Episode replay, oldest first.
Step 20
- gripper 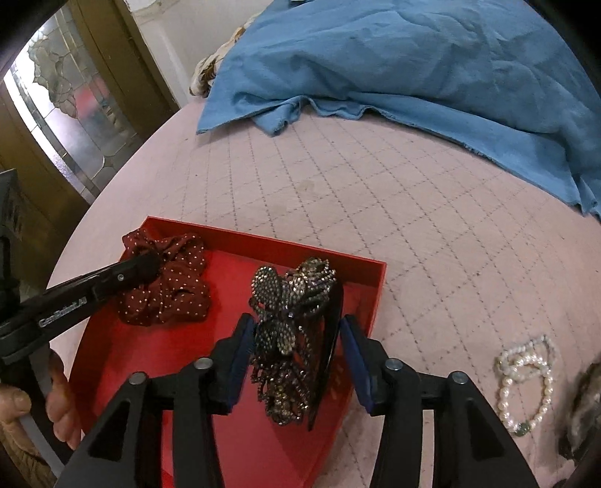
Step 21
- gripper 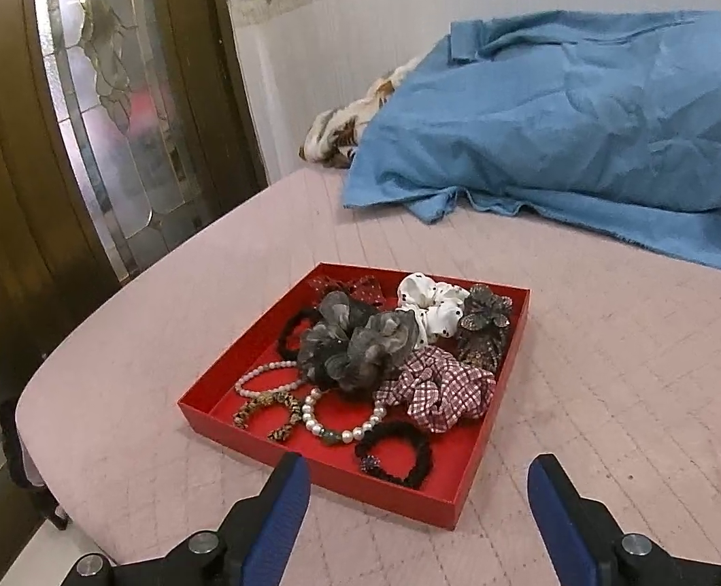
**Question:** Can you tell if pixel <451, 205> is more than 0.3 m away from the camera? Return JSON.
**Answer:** {"value": true}

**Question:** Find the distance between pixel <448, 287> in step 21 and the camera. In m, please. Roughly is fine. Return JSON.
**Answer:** {"value_m": 0.37}

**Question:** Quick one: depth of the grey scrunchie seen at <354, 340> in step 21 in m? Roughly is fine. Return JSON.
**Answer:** {"value_m": 0.30}

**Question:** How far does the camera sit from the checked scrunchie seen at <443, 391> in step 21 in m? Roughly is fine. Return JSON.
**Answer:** {"value_m": 0.27}

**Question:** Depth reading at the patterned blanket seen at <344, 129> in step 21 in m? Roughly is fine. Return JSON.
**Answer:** {"value_m": 0.82}

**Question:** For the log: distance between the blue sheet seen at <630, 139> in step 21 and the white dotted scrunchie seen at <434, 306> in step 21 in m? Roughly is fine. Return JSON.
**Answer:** {"value_m": 0.40}

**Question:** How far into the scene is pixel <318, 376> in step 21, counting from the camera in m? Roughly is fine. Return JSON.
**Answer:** {"value_m": 0.32}

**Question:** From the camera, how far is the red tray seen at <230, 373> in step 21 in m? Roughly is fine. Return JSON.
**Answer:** {"value_m": 0.37}

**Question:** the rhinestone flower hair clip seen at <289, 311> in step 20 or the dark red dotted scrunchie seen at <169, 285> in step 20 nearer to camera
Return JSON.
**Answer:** {"value": "rhinestone flower hair clip"}

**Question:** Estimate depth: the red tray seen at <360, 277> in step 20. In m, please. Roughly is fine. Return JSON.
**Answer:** {"value_m": 0.15}

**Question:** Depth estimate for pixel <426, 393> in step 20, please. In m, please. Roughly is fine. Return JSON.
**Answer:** {"value_m": 0.06}

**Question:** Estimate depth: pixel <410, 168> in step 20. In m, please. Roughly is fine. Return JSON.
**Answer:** {"value_m": 0.22}

